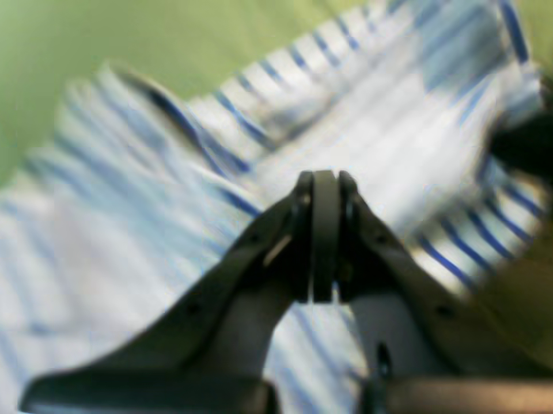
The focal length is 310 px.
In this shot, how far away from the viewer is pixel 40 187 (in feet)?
0.642

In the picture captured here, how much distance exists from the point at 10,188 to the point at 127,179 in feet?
0.224

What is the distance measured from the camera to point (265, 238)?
0.284 feet

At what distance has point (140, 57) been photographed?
22.5 centimetres

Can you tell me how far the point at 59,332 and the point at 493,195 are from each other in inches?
9.52

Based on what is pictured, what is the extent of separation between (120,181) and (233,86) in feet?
0.295

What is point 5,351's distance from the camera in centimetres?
16.6

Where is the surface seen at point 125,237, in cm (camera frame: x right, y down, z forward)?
(-8.0, 1.6, 18.2)

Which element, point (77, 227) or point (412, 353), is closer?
point (412, 353)

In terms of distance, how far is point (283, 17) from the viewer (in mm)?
235

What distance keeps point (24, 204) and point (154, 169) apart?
73 millimetres

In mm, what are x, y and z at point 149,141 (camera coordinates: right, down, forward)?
(-73, -39, 196)

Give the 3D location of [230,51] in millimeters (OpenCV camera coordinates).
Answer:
(-31, -109, 225)

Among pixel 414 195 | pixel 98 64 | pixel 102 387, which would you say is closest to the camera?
pixel 102 387

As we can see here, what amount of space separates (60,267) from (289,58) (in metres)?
0.183

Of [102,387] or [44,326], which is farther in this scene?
[44,326]

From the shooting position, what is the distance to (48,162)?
0.663ft

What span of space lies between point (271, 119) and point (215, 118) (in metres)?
0.034

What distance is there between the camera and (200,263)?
0.567 ft

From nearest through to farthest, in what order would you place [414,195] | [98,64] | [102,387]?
1. [102,387]
2. [414,195]
3. [98,64]

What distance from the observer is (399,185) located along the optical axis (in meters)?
0.171

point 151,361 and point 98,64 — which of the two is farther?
point 98,64

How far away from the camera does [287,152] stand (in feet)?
0.630
